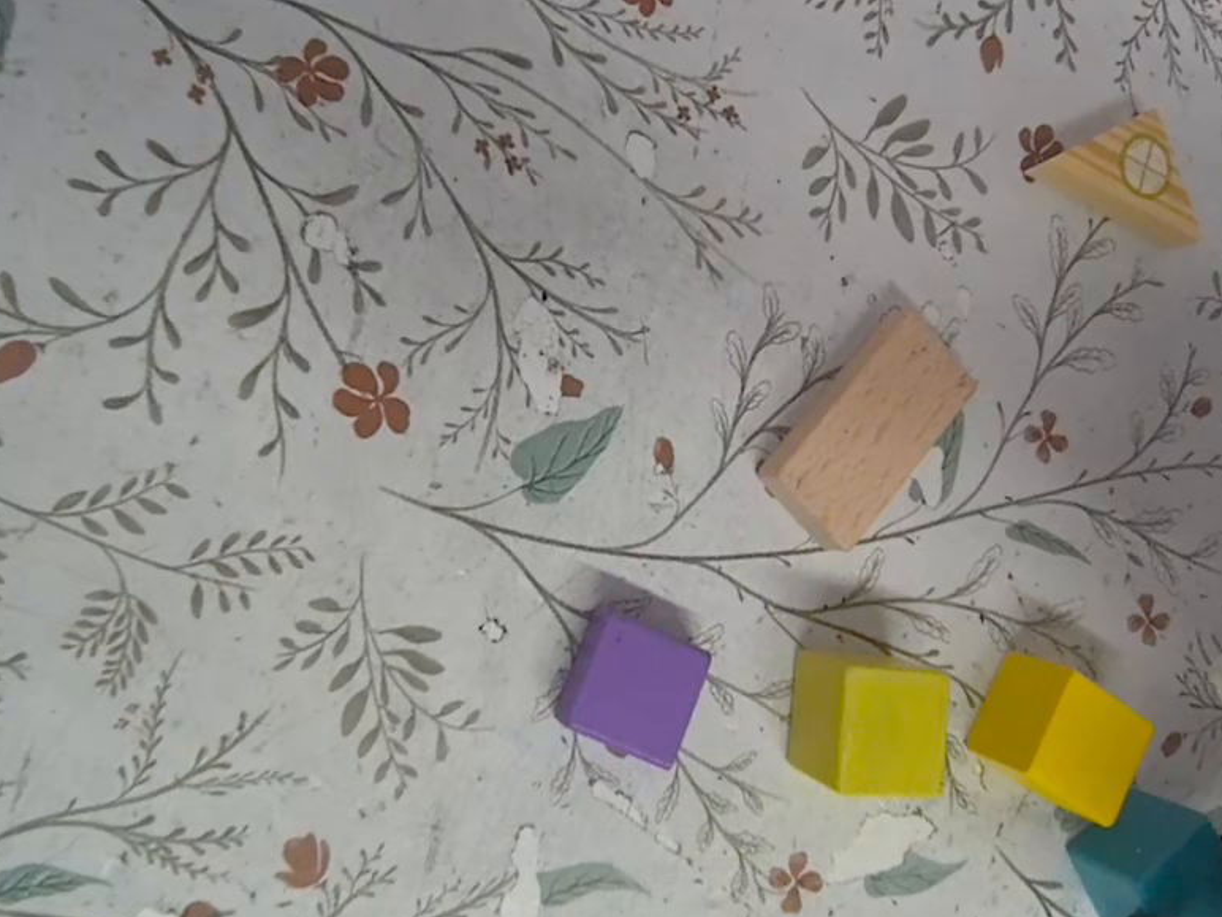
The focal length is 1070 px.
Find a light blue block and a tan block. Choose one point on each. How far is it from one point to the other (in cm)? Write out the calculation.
Light blue block: at (1154, 867), depth: about 29.0 cm
Tan block: at (869, 431), depth: about 28.8 cm
Offset in the image plane: about 13.6 cm
Depth offset = 29.0 - 28.8 = 0.2 cm
Total distance = sqrt(offset in the image plane^2 + depth offset^2) = sqrt(13.6^2 + 0.2^2) = 13.6 cm
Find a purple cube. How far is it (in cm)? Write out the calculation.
Position in the image: (637, 675)
Edge pixels: (574, 662), (692, 712)
Apparent span = sqrt((692 - 574)^2 + (712 - 662)^2) = 128 px
Real span: about 3.2 cm
Distance = focal length * real span / apparent span = 1070 * 3.2 / 128 = 26.8 cm
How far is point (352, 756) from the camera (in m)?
0.260
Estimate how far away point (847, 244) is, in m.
0.304
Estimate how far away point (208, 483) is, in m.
0.254
